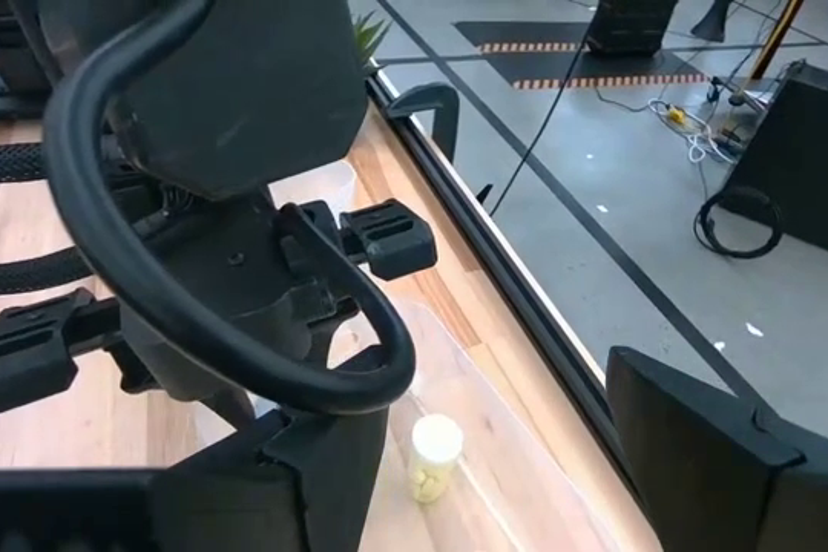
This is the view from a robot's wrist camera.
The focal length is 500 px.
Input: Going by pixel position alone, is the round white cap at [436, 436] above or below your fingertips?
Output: Below.
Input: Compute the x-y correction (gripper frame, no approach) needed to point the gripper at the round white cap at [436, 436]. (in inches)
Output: 0.9 inches left / 4.6 inches down.
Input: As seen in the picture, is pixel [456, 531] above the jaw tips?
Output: No.
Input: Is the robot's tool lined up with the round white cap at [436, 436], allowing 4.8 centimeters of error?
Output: no
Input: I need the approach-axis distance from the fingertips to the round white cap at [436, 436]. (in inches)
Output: Roughly 4.9 inches.
